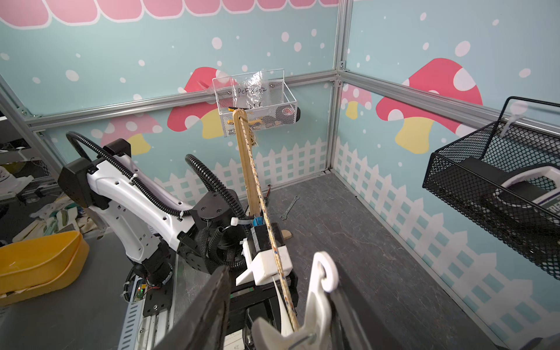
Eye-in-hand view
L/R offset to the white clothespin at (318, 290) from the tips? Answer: 16 millimeters right, approximately.
